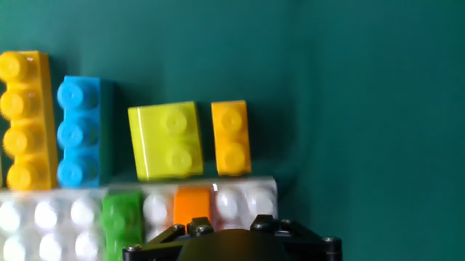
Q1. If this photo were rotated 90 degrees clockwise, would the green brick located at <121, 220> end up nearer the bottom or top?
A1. top

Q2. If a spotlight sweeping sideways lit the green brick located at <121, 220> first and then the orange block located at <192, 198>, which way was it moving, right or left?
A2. right

